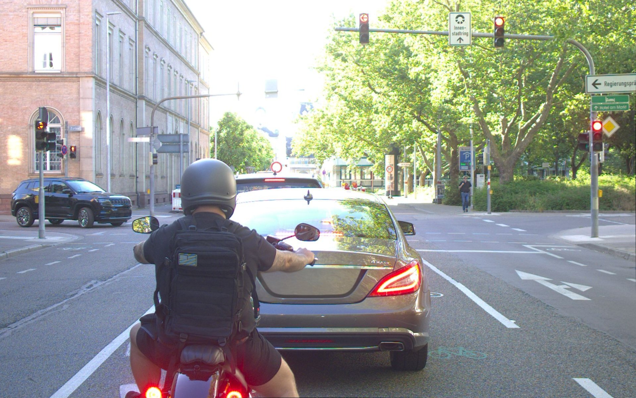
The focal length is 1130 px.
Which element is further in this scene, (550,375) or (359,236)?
(550,375)

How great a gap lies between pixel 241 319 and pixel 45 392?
387cm

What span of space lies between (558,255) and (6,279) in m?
11.8

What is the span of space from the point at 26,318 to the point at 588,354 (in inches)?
252

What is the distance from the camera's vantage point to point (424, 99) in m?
72.0

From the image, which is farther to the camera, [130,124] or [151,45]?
[151,45]

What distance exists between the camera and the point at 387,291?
7690mm

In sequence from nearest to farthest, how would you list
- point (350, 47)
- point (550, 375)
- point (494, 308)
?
point (550, 375) → point (494, 308) → point (350, 47)

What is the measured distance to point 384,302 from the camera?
7954mm

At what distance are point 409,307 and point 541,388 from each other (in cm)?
131

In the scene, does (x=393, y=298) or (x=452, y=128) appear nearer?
(x=393, y=298)

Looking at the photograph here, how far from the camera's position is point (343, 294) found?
7964 millimetres

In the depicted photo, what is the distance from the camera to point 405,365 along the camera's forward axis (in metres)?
8.78

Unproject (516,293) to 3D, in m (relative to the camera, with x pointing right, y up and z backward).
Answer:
(2.76, -1.34, -15.61)

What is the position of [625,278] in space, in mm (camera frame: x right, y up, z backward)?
(5054, -1357, -18519)

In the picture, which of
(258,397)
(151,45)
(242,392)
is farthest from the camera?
(151,45)

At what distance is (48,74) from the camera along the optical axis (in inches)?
1898

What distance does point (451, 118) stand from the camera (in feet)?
227

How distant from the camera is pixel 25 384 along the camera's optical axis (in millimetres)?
8672

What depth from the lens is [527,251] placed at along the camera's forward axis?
25.0 meters

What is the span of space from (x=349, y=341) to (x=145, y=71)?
53.9m

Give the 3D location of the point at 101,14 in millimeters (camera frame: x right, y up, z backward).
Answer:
(-9124, 7613, -48225)

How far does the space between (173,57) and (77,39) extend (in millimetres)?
20452
